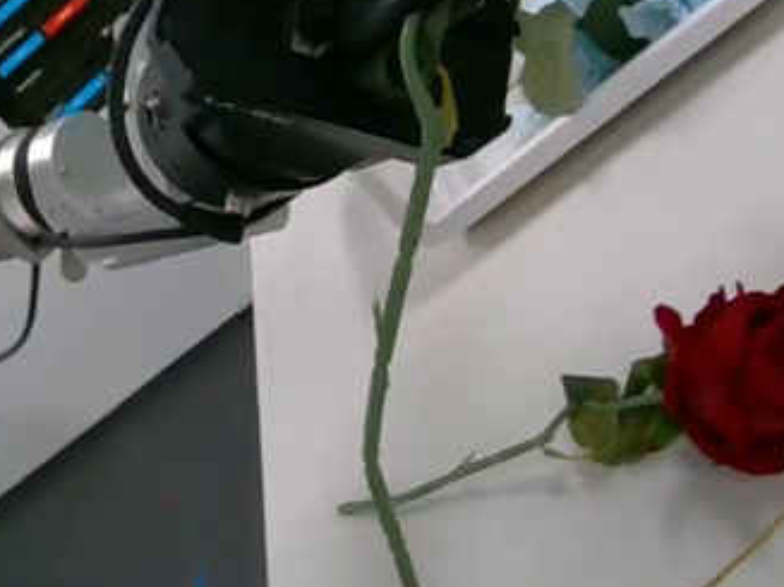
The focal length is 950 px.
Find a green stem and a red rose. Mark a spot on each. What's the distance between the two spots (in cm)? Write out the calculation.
Green stem: pixel (550, 432), depth ≈ 48.8 cm
Red rose: pixel (749, 379), depth ≈ 38.6 cm
Difference in the image plane ≈ 7.1 cm
Depth difference = 48.8 - 38.6 = 10.2 cm
Straight-line distance = √(difference in the image plane² + depth difference²) = √(7.1² + 10.2²) = 12.4 cm
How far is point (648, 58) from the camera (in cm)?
65.6
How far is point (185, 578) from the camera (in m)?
2.034
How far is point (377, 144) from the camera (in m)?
0.303
